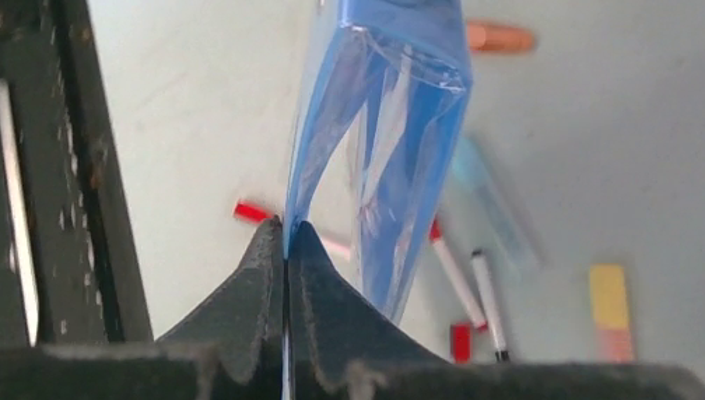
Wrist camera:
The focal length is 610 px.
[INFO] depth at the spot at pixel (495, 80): 49.3 centimetres
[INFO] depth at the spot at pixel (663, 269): 46.3 centimetres
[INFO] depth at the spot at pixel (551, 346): 44.9 centimetres
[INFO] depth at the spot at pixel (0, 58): 48.9 centimetres
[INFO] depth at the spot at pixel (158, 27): 50.1 centimetres
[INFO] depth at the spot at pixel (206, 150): 47.7 centimetres
